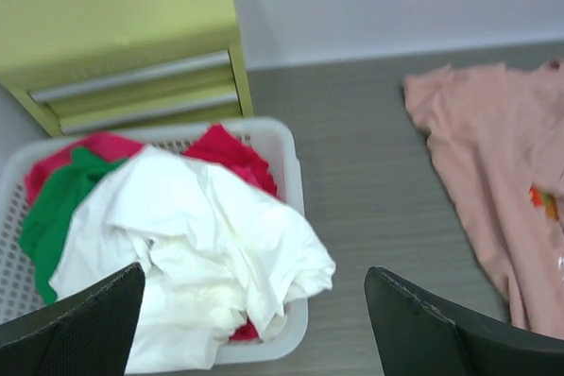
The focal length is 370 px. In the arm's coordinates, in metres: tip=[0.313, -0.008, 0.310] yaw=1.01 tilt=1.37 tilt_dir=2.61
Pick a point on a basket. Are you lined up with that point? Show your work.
Basket: pixel (2, 293)
Where the gripper would land if it went straight down: (284, 353)
Error right in the picture ≈ -0.307 m
Error up in the picture ≈ 0.073 m
Picture right, in the arm's axes = (cos(yaw), sin(yaw)) = (cos(1.01), sin(1.01)) = (0.532, 0.847)
Picture up, in the arm's axes = (-sin(yaw), cos(yaw)) = (-0.847, 0.532)
Move = error right × picture right + error up × picture up = -0.307 × (0.532, 0.847) + 0.073 × (-0.847, 0.532) = (-0.225, -0.221) m
Goal = tip + move = (0.313, -0.008) + (-0.225, -0.221) = (0.088, -0.229) m
Length of the move = √((-0.225)² + (-0.221)²) = 0.315 m
Lined up (within 0.02 m)? 0.315 ≥ 0.02, so no
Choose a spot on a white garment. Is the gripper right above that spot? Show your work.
White garment: pixel (224, 254)
Where the gripper would land if it went straight down: (284, 353)
Error right in the picture ≈ -0.051 m
Error up in the picture ≈ 0.083 m
Picture right, in the arm's axes = (cos(yaw), sin(yaw)) = (cos(1.01), sin(1.01)) = (0.532, 0.847)
Picture up, in the arm's axes = (-sin(yaw), cos(yaw)) = (-0.847, 0.532)
Move = error right × picture right + error up × picture up = -0.051 × (0.532, 0.847) + 0.083 × (-0.847, 0.532) = (-0.097, 0.001) m
Goal = tip + move = (0.313, -0.008) + (-0.097, 0.001) = (0.216, -0.007) m
Length of the move = √((-0.097)² + 0.001²) = 0.097 m
Lined up (within 0.02 m)? 0.097 ≥ 0.02, so no
